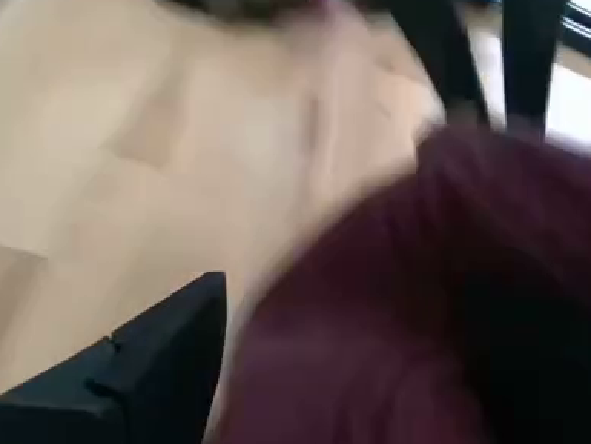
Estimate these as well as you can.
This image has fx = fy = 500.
Q1. What's the distance between the spot at pixel 178,401 and the spot at pixel 221,65 (cm)? Format: JSON
A1. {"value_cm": 31.5}

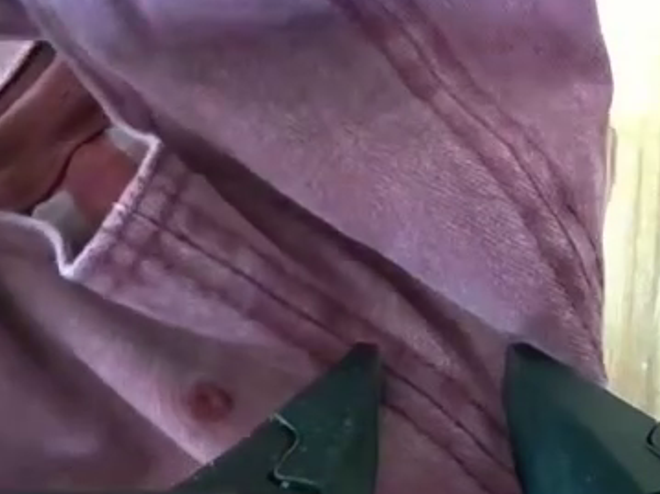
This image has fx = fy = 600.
Q2. What's the distance between the spot at pixel 611,22 and the spot at pixel 390,415 (cm)? Format: JSON
A2. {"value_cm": 9.3}

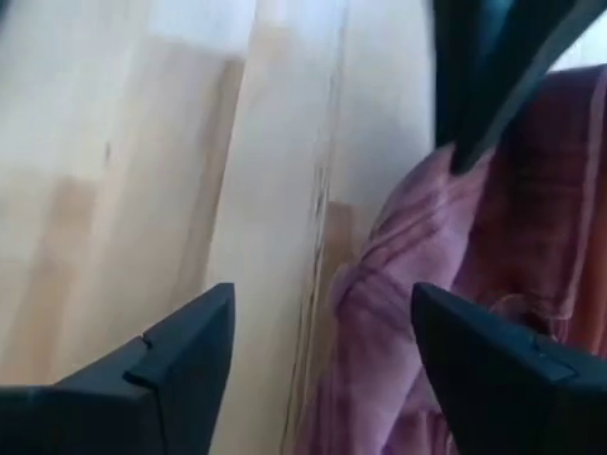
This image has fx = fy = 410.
Q3. What's the distance between the spot at pixel 458,49 and the spot at pixel 277,382 (cm)? Format: JSON
A3. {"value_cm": 12.4}

